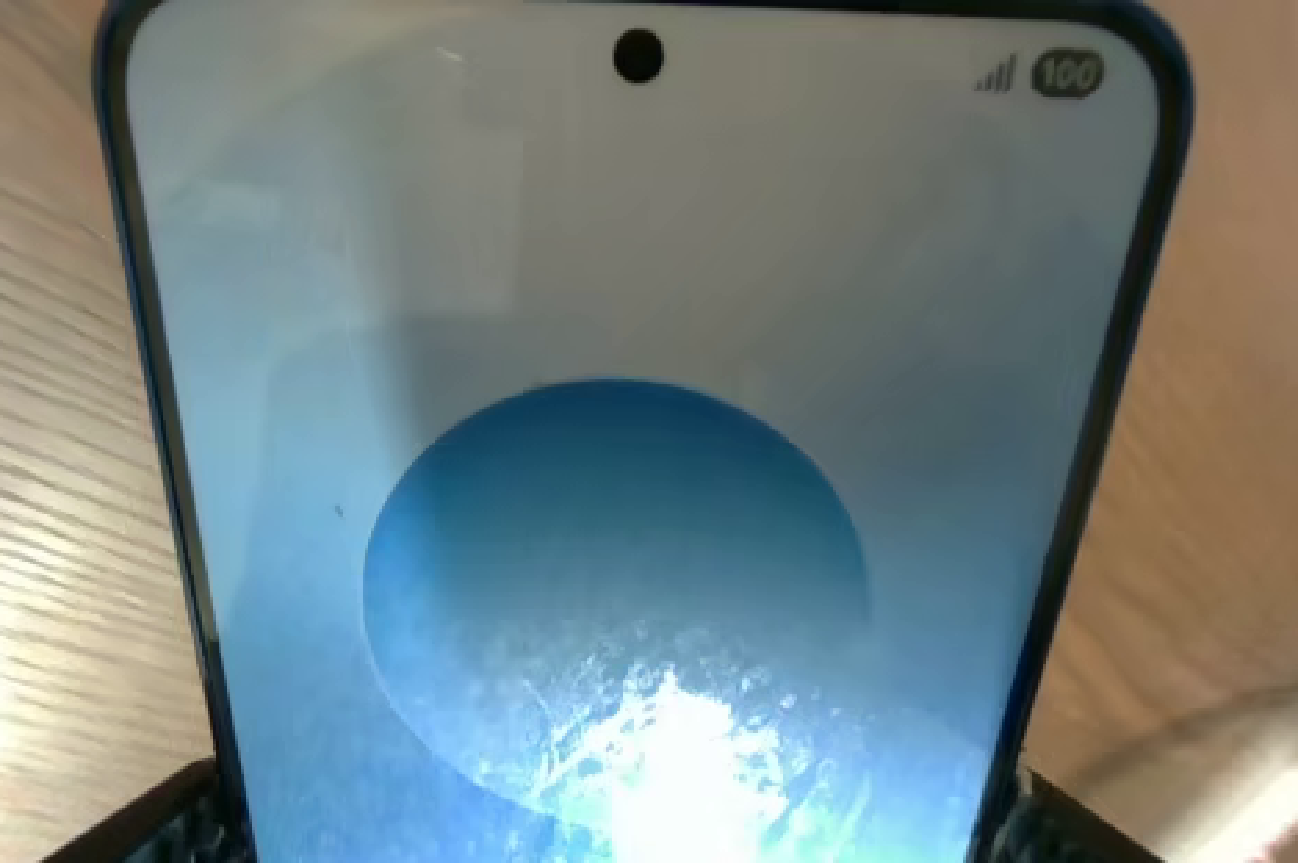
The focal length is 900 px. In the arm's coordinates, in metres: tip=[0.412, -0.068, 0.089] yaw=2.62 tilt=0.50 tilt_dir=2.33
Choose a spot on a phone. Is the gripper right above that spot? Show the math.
Phone: pixel (640, 289)
Going straight down, the gripper lands at: (610, 817)
Gap right in the image ~ 0.004 m
Gap up in the image ~ 0.058 m
Image right, in the arm's axes = (cos(yaw), sin(yaw)) = (cos(2.62), sin(2.62)) = (-0.867, 0.498)
Image up, in the arm's axes = (-sin(yaw), cos(yaw)) = (-0.498, -0.867)
Move = gap right * image right + gap up * image up = 0.004 * (-0.867, 0.498) + 0.058 * (-0.498, -0.867) = (-0.032, -0.048) m
New position = tip + move = (0.412, -0.068) + (-0.032, -0.048) = (0.380, -0.116) m
Length of the move = sqrt((-0.032)**2 + (-0.048)**2) = 0.058 m
Lined up (within 0.02 m)? 0.058 >= 0.02, so no
